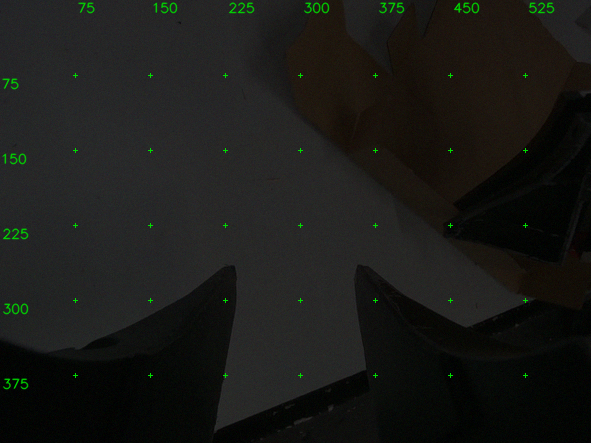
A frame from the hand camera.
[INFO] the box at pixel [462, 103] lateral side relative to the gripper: right
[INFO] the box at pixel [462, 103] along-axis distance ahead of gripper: 22.9 centimeters
